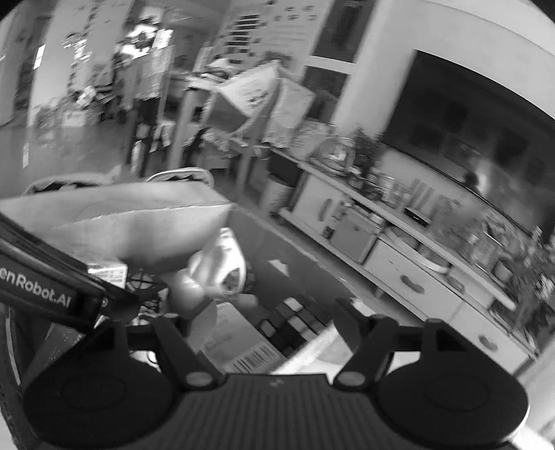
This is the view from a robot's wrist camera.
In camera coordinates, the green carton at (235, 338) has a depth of 0.17m.
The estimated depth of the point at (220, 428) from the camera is 0.04m.
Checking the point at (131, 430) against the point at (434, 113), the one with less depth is the point at (131, 430).
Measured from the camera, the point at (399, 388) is 0.05m away.
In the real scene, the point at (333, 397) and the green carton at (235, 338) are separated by 0.13m, point to point.
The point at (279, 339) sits 0.22m from the camera.
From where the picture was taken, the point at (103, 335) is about 0.07m away.
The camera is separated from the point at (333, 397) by 0.05m.
